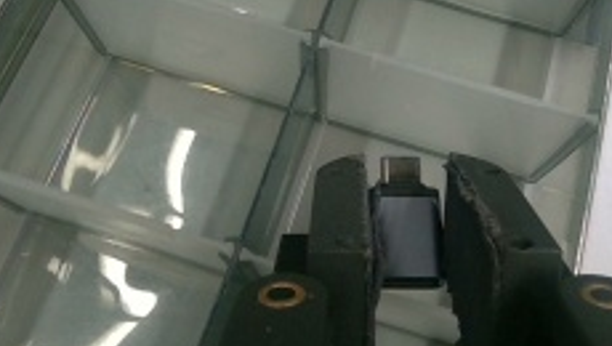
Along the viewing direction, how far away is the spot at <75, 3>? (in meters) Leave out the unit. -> 0.14
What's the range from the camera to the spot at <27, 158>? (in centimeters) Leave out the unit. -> 16
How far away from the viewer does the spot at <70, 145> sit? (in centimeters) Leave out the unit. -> 16
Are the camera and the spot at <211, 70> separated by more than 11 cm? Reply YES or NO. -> YES
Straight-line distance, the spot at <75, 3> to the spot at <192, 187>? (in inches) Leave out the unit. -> 2
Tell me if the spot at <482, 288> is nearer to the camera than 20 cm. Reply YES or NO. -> YES
